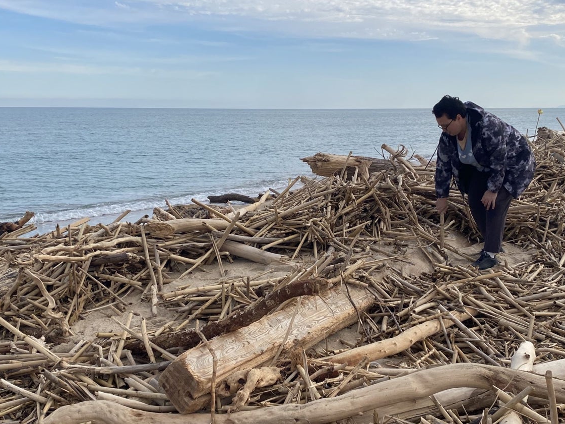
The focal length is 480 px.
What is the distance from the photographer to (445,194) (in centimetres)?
539

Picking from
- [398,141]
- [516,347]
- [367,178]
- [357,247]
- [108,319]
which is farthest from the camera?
[398,141]

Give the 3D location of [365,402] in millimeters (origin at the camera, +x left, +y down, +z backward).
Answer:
(-471, 1086, -2753)

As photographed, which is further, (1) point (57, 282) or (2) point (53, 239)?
(2) point (53, 239)

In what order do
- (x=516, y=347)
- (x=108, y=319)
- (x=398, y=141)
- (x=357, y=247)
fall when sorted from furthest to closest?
(x=398, y=141) > (x=357, y=247) > (x=108, y=319) > (x=516, y=347)

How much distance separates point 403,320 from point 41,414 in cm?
279

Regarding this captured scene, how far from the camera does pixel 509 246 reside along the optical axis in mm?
5775

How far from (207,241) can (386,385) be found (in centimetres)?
315

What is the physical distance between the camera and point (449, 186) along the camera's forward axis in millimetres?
5371

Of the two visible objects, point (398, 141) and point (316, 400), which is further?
point (398, 141)

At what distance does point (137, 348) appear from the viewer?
3.74m

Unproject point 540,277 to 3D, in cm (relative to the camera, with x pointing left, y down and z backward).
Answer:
(-260, 66, -486)

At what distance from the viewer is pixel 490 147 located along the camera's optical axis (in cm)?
468

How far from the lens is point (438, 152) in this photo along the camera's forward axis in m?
5.10

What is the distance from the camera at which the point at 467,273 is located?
182 inches

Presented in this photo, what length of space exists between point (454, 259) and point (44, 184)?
2184 centimetres

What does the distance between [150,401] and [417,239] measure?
3481 mm

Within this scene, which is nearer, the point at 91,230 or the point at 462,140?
the point at 462,140

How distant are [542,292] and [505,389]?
2.16 metres

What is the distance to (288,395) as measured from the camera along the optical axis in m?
3.03

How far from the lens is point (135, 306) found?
4582 millimetres

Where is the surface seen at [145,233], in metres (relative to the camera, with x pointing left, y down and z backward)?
(1.55, 0.25, -5.52)

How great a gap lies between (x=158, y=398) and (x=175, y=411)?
16cm
